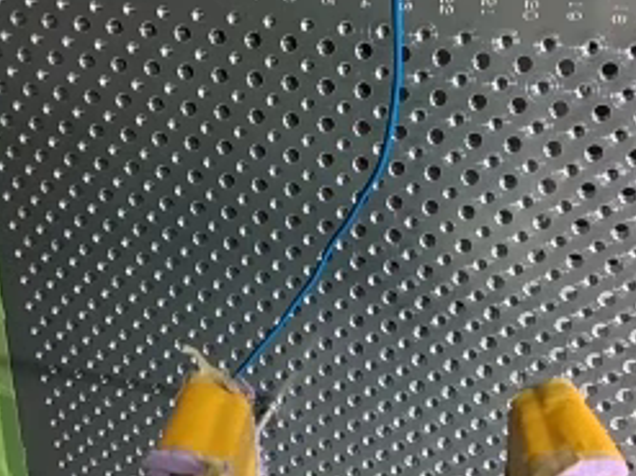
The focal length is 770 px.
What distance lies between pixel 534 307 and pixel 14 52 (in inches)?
12.94

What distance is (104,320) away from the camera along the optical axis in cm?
52.9

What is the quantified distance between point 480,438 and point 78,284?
11.00 inches

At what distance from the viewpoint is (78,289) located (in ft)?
1.727

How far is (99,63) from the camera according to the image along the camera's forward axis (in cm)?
44.9

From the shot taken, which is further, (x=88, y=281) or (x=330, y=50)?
(x=88, y=281)

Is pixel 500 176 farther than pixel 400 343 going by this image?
No

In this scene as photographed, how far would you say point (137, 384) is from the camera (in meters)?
0.546

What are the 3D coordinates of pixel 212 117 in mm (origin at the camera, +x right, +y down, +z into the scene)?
(-58, -67, 441)

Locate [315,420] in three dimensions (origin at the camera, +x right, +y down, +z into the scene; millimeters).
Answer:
(-2, 121, 508)

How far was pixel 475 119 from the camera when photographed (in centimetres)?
39.4

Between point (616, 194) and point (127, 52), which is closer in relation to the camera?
point (616, 194)

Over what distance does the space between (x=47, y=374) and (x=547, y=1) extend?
419mm

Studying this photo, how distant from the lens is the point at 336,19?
1.302 feet

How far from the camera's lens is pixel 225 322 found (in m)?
0.498

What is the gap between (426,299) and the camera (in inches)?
17.68

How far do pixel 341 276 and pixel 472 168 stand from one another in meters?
0.105

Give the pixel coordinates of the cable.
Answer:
(364, 199)
